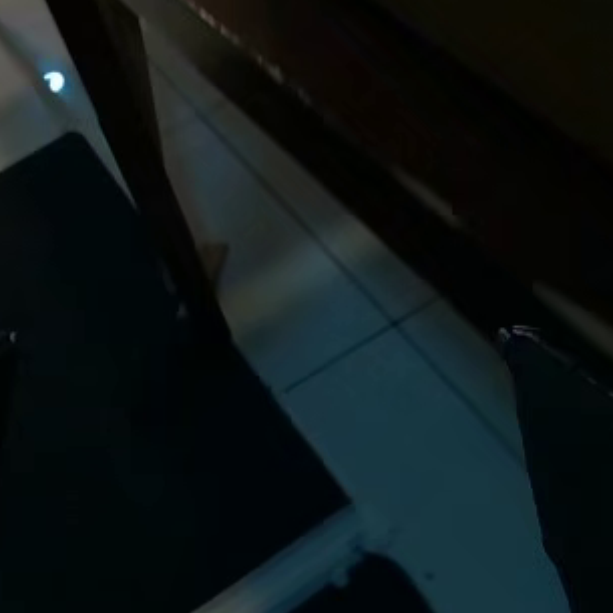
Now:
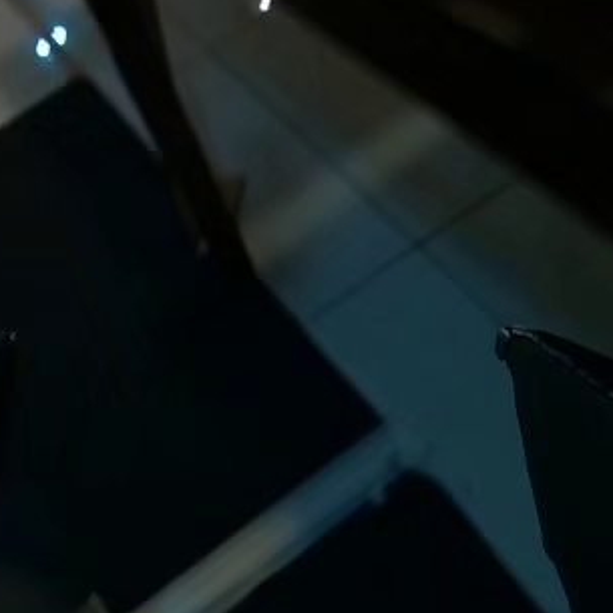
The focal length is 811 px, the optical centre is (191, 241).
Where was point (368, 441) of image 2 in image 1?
[334, 521]
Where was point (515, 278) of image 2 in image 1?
[487, 363]
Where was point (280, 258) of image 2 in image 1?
[257, 328]
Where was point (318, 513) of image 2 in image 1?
[279, 592]
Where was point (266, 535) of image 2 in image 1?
[226, 612]
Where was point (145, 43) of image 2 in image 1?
[135, 115]
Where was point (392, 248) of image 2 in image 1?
[369, 325]
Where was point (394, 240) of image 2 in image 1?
[371, 317]
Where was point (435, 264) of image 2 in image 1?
[409, 344]
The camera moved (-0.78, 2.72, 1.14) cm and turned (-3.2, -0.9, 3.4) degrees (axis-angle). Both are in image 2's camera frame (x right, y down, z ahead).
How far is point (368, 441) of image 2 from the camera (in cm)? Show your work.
Same point in image 1: (334, 521)
Lens distortion: small
Without the rotation = (334, 521) rotated by (3.2, 0.9, -3.4) degrees = (359, 463)
Parallax in y = 463 - 441 = 22 px
Pixels from centre = 463 - 241 = 222 px
Depth = (focal length * move down - pixels from centre * move ahead) / parallax = (811 * 2.72 - 222 * 1.14) / 22 = (2205.92 - 253.08) / 22 = 1952.84 / 22 = 88.8 cm
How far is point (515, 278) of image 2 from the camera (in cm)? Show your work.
Same point in image 1: (487, 363)
Lens distortion: small
Without the rotation = (487, 363) rotated by (3.2, 0.9, -3.4) degrees = (505, 300)
Parallax in y = 300 - 278 = 22 px
Pixels from centre = 300 - 241 = 59 px
Depth = (focal length * move down - pixels from centre * move ahead) / parallax = (811 * 2.72 - 59 * 1.14) / 22 = (2205.92 - 67.26) / 22 = 2138.66 / 22 = 97.2 cm
